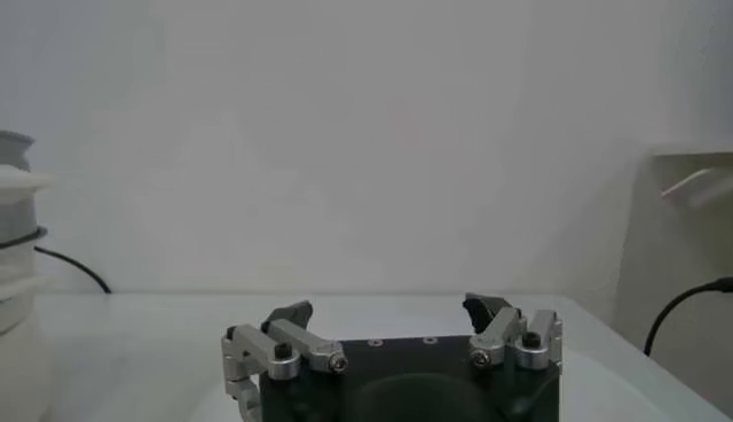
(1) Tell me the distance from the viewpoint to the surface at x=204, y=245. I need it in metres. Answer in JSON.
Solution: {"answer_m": 0.592}
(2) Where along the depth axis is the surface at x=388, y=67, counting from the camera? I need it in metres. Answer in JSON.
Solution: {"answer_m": 0.525}
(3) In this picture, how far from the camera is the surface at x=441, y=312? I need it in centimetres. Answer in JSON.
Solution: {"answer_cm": 51.2}
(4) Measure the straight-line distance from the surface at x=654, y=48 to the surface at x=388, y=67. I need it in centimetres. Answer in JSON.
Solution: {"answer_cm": 35.7}
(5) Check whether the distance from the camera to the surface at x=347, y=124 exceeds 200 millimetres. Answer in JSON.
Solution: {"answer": true}
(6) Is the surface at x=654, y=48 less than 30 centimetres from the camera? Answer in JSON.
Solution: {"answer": false}
